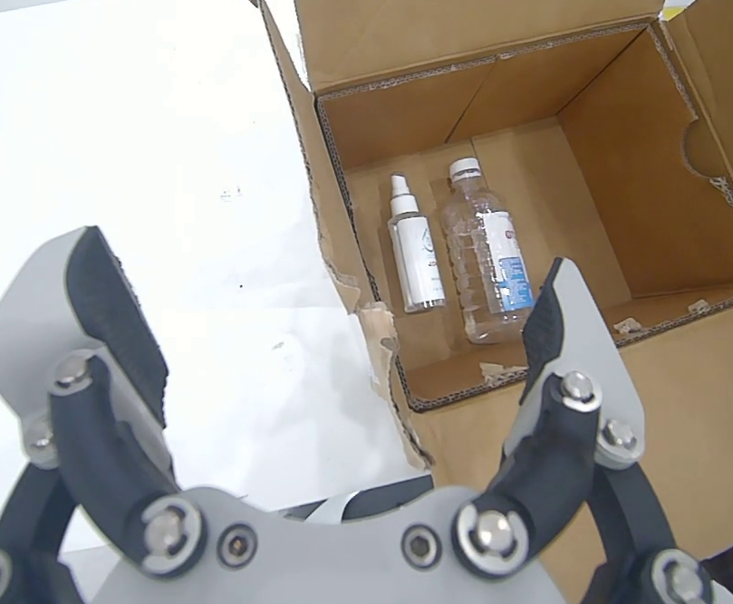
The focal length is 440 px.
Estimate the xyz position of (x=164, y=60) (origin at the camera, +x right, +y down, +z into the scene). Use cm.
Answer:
(-23.1, -27.5, 44.4)

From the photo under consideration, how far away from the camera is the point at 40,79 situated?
0.42 m

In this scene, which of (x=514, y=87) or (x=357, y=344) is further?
(x=357, y=344)

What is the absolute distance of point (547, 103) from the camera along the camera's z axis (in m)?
0.44

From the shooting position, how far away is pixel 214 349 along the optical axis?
0.43 metres

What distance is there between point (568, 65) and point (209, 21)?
1.294 feet

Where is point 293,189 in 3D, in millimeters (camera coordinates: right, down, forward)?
(-79, -120, 452)

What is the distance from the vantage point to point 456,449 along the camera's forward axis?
276 mm

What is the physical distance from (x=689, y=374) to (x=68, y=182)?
571 mm

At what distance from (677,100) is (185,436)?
20.81 inches

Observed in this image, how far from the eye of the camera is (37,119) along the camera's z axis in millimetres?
421

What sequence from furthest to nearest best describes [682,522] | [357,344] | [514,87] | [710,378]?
[357,344] → [514,87] → [710,378] → [682,522]

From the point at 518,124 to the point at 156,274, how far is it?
1.407ft

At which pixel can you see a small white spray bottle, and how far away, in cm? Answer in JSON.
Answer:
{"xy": [416, 251], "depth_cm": 41.8}

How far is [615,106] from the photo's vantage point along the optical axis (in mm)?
408

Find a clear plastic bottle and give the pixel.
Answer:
(486,259)

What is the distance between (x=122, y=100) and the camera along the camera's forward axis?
0.43 m

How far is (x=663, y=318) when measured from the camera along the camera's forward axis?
33.6 centimetres

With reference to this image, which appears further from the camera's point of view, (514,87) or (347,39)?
(514,87)
